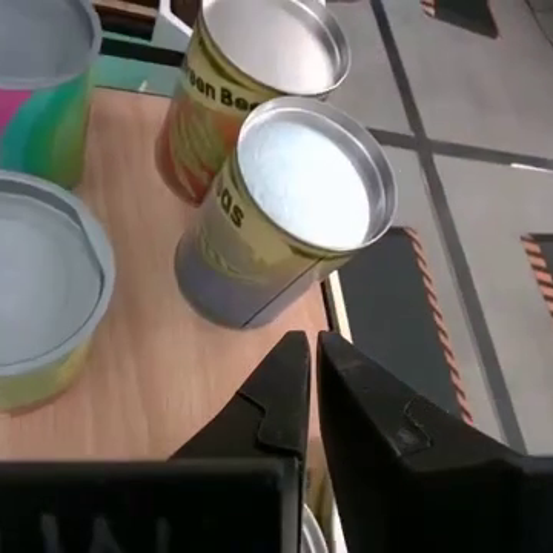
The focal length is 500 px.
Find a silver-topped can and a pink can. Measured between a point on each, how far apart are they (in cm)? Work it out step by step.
Silver-topped can: pixel (298, 206), depth ≈ 18.1 cm
Pink can: pixel (8, 51), depth ≈ 17.8 cm
Offset across the image ≈ 11.8 cm
Depth offset = 18.1 − 17.8 = 0.3 cm
Distance = √(offset across the image² + depth offset²) = √(11.8² + 0.3²) = 11.8 cm
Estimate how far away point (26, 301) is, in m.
0.149
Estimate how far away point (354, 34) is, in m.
2.110
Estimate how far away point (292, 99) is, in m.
0.197
